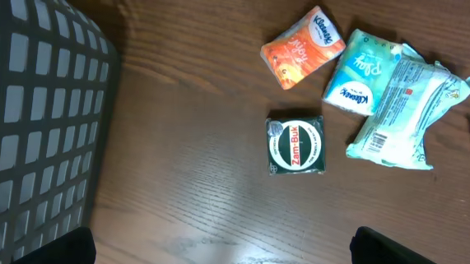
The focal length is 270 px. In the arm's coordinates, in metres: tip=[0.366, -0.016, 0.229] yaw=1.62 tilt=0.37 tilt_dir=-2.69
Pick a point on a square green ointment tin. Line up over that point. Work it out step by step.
Square green ointment tin: at (295, 145)
Going straight down, the gripper lands at: (249, 152)
Error right in the image ≈ 0.053 m
Error up in the image ≈ 0.012 m
Image right, in the arm's axes = (cos(yaw), sin(yaw)) = (cos(1.62), sin(1.62)) = (-0.049, 0.999)
Image up, in the arm's axes = (-sin(yaw), cos(yaw)) = (-0.999, -0.049)
Move = error right × image right + error up × image up = 0.053 × (-0.049, 0.999) + 0.012 × (-0.999, -0.049) = (-0.015, 0.052) m
Target = tip + move = (0.366, -0.016) + (-0.015, 0.052) = (0.351, 0.036) m
Length of the move = √((-0.015)² + 0.052²) = 0.054 m
Lined up before moving (within 0.02 m)? 0.054 ≥ 0.02, so no
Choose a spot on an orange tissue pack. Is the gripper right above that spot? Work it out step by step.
Orange tissue pack: at (302, 48)
Going straight down, the gripper lands at: (249, 152)
Error right in the image ≈ 0.054 m
Error up in the image ≈ 0.113 m
Image right, in the arm's axes = (cos(yaw), sin(yaw)) = (cos(1.62), sin(1.62)) = (-0.049, 0.999)
Image up, in the arm's axes = (-sin(yaw), cos(yaw)) = (-0.999, -0.049)
Move = error right × image right + error up × image up = 0.054 × (-0.049, 0.999) + 0.113 × (-0.999, -0.049) = (-0.116, 0.048) m
Target = tip + move = (0.366, -0.016) + (-0.116, 0.048) = (0.250, 0.032) m
Length of the move = √((-0.116)² + 0.048²) = 0.126 m
Lined up (within 0.02 m)? 0.126 ≥ 0.02, so no
